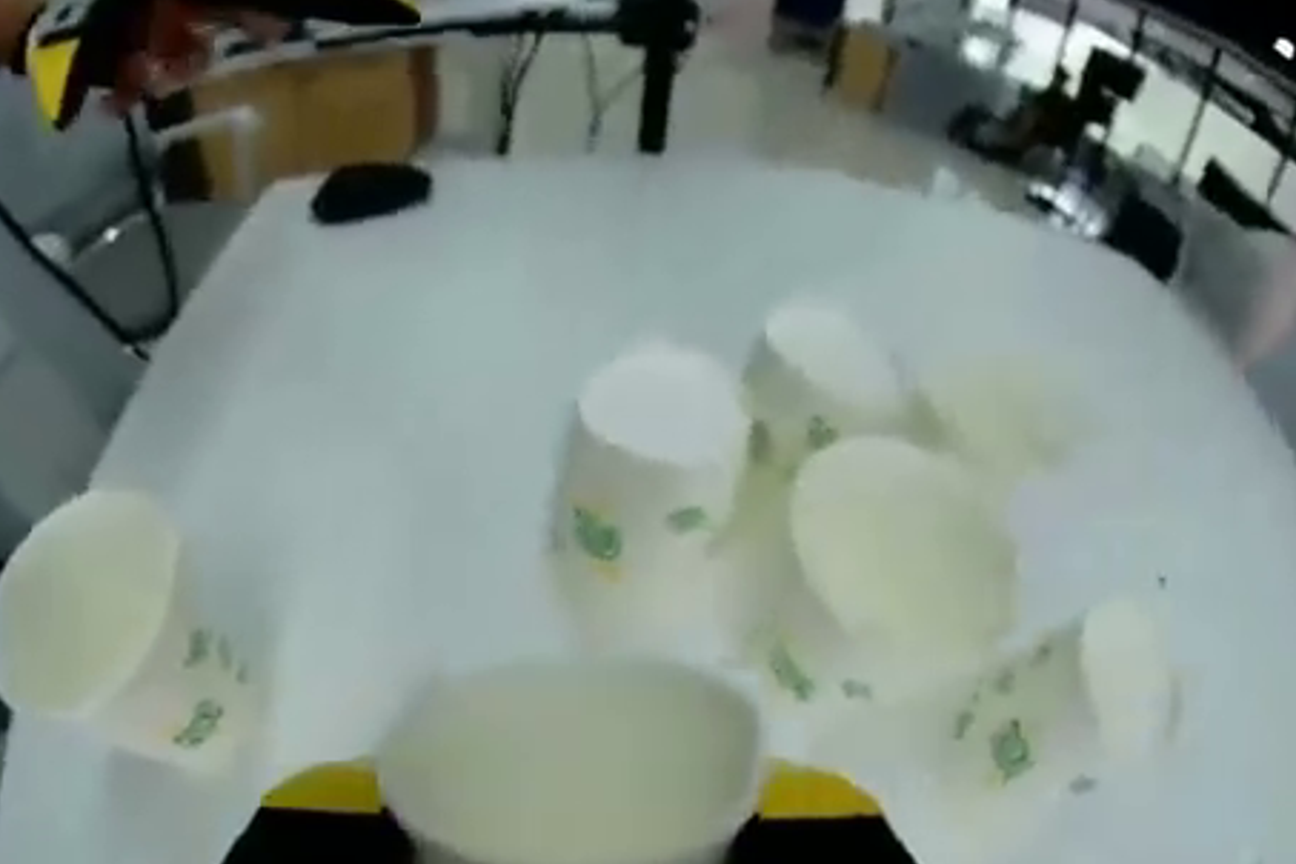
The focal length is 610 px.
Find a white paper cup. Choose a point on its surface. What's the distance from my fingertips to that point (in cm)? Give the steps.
Where the fingertips would meet: at (616, 743), depth ≈ 12.8 cm
White paper cup: at (653, 459), depth ≈ 15.9 cm
Forward = object depth - fingertip depth = 15.9 - 12.8 = 3.1 cm
Right of the fingertips ≈ 1.2 cm
Down from the fingertips ≈ -6.5 cm
Total distance = sqrt(forward^2 + right^2 + down^2) = sqrt(3.1^2 + 1.2^2 + (-6.5)^2) = 7.3 cm
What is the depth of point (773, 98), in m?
3.911
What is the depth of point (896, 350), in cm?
33.7
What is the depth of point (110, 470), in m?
0.259
